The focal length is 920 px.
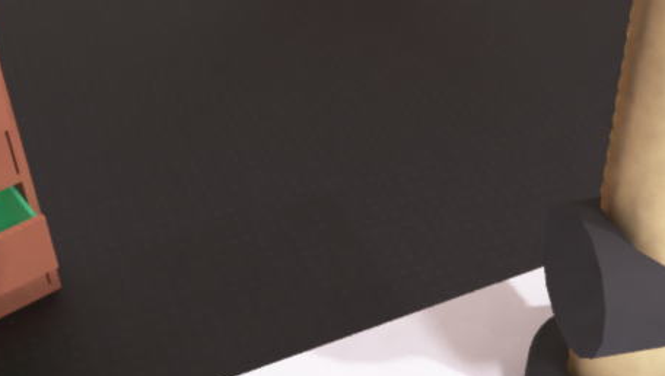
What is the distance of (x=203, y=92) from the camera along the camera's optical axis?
96.89 inches

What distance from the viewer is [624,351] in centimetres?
60.3

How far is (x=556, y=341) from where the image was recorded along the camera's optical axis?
28.44 inches

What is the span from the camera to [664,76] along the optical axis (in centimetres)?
50.9

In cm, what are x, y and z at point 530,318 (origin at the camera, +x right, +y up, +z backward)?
(16.8, -11.1, -78.6)

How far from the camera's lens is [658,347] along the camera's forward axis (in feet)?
1.993

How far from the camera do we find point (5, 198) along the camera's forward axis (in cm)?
184.0

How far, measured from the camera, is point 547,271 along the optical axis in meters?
0.667

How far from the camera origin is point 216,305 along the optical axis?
1.900 metres

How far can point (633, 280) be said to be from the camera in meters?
0.573
